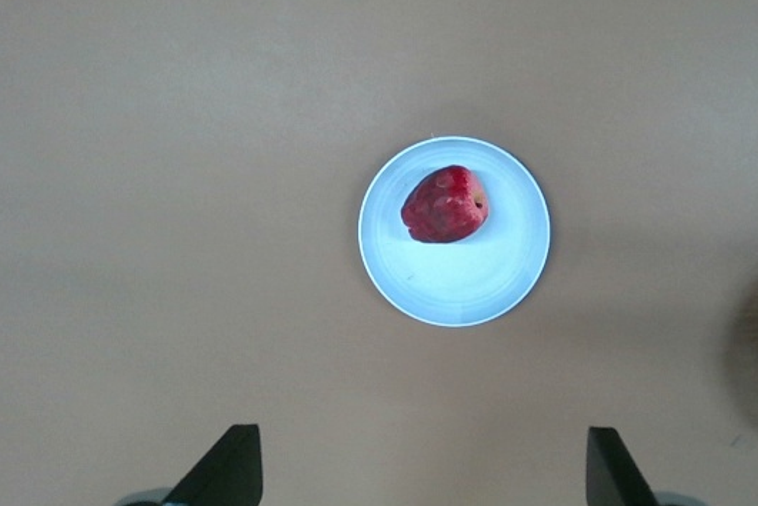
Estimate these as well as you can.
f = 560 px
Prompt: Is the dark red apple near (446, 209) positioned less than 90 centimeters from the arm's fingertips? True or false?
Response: True

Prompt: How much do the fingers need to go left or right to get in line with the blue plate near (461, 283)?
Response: Just about 1.3 centimeters to the right.

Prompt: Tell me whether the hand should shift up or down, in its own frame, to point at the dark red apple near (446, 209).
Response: The gripper should go up.

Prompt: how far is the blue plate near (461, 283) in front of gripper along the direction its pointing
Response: About 44.1 centimeters along the axis.

